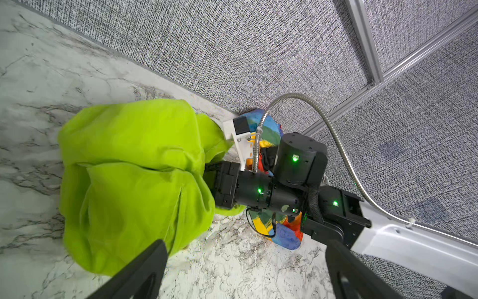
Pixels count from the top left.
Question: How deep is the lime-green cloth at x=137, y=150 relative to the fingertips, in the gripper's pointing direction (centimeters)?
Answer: Approximately 9.7 cm.

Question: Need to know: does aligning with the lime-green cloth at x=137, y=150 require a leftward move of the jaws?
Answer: Yes.

